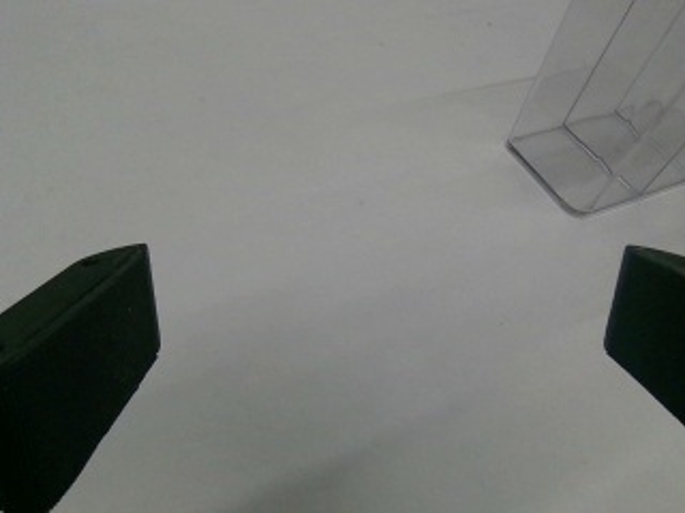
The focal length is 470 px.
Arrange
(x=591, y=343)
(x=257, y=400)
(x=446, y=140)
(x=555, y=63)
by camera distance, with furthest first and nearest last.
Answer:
(x=446, y=140) > (x=555, y=63) > (x=591, y=343) > (x=257, y=400)

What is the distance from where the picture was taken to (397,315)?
178mm

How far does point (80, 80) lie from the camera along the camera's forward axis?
0.244 meters

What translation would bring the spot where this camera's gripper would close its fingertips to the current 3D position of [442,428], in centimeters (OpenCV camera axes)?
(2.1, 5.5, 4.2)

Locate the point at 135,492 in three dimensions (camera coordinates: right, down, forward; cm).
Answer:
(-6.0, 6.8, 13.4)

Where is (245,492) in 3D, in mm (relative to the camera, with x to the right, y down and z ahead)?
(-29, 70, 137)

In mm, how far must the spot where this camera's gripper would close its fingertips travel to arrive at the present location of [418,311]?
73

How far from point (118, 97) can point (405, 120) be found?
0.489ft

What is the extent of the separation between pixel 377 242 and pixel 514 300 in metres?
0.061

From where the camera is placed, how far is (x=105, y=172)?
0.681 feet

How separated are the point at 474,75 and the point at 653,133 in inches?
4.79

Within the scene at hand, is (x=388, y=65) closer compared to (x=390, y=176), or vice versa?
(x=390, y=176)

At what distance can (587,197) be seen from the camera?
218 mm

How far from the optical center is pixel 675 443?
15.7 centimetres

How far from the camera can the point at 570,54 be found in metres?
0.198

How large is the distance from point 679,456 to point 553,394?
0.147ft

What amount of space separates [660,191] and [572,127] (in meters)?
0.066

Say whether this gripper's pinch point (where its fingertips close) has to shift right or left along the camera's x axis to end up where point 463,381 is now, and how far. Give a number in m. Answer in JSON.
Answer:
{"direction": "right", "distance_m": 0.031}

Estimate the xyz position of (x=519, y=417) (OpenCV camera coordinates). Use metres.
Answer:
(0.061, 0.056, 0.158)

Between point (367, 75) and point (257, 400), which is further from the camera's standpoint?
point (367, 75)

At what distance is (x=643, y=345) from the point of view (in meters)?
0.085

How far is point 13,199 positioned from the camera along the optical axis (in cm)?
19.3

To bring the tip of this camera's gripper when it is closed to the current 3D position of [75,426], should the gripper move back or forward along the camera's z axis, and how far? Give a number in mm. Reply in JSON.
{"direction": "back", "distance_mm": 41}

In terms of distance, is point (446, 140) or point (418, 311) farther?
point (446, 140)

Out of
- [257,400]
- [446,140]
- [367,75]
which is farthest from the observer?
[367,75]

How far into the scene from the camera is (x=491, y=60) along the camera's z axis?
11.67 inches

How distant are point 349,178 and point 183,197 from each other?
7.6 centimetres
